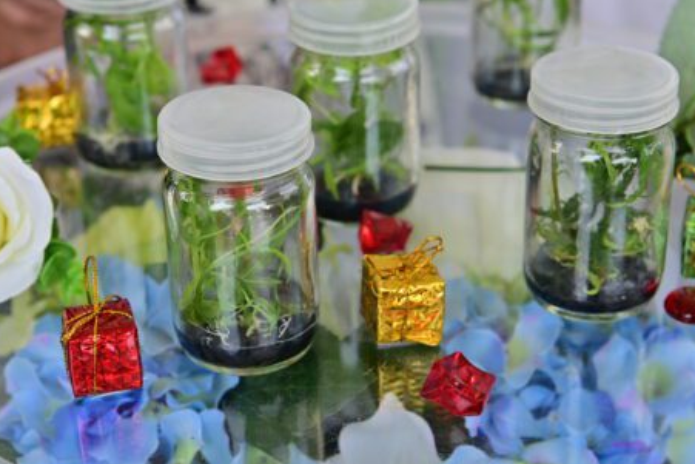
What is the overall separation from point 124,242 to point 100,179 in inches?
3.5

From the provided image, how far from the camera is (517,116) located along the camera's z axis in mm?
1129

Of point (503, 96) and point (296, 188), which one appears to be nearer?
point (296, 188)

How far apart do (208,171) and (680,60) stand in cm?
38

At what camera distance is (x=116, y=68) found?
101 centimetres

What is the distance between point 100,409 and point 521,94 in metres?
0.47

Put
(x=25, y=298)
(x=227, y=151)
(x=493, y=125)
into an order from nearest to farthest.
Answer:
(x=227, y=151) → (x=25, y=298) → (x=493, y=125)

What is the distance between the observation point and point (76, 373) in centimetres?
81

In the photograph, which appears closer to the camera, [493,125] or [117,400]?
[117,400]

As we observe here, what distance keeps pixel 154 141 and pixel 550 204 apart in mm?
327

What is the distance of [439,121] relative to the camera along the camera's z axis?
1.15 meters

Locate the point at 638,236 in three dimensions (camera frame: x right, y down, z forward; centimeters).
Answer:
(18, 0, 86)

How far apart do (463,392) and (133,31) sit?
0.39 metres

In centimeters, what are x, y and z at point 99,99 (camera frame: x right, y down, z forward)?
(-19, -10, 103)

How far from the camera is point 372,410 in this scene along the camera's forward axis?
0.81 meters

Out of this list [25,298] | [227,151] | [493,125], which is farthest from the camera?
[493,125]

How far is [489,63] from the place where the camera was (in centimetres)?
114

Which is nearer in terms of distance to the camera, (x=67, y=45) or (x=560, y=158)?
(x=560, y=158)

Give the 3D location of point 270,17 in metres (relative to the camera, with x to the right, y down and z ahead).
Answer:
(-0.07, -0.19, 1.23)

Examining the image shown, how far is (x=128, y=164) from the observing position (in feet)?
3.42

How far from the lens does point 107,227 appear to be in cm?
100

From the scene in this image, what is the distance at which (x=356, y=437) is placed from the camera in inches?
31.1

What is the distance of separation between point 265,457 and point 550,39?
489 millimetres
